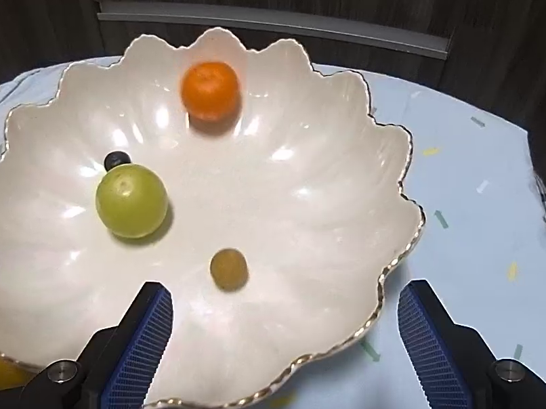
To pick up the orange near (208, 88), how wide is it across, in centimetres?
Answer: 4 centimetres
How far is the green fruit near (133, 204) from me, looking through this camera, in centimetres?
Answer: 24 centimetres
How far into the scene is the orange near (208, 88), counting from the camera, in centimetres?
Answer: 30 centimetres
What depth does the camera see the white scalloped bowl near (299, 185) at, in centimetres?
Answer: 30 centimetres
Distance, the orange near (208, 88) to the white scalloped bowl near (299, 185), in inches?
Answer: 4 inches
